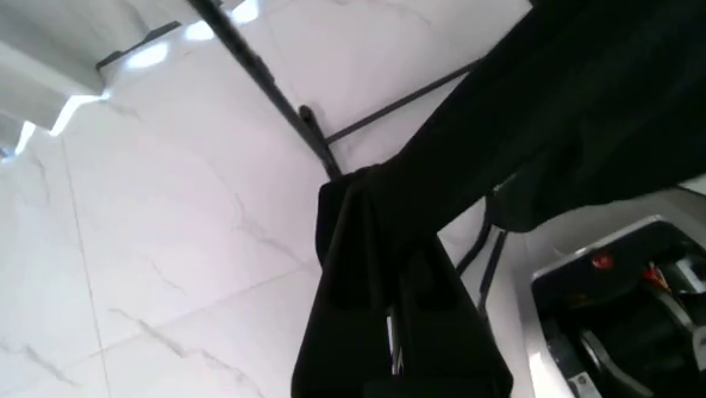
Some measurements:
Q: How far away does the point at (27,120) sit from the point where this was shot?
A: approx. 1.25 m
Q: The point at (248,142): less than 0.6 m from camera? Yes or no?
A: no
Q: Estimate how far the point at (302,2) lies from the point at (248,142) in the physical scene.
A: approx. 0.49 m
